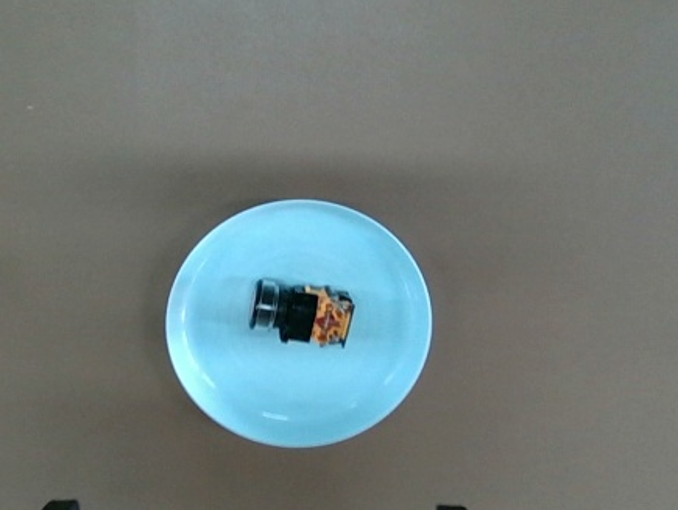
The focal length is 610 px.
Give me the depth of the spot at pixel (x=568, y=125). [mm] Number only. 417
Does this frame include the blue plate? yes
Find the orange switch and give the pixel. (x=304, y=312)
How far does the camera sit from the spot at pixel (x=566, y=387), in mm? Number only. 467
